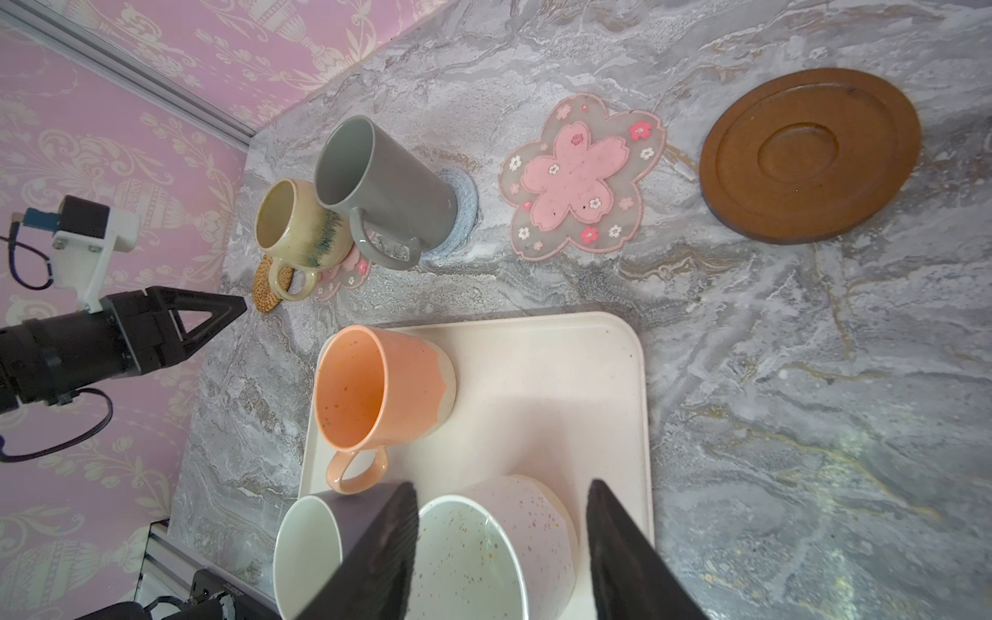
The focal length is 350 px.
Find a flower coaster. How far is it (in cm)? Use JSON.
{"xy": [570, 177], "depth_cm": 31.7}
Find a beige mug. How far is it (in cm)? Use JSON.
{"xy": [301, 233], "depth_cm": 39.3}
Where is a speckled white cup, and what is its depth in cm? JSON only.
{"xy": [470, 584], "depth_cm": 25.1}
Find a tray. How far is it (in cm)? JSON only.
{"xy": [549, 414], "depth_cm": 28.1}
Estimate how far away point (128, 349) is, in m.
0.294
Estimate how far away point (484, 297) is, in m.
0.342
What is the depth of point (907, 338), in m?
0.190
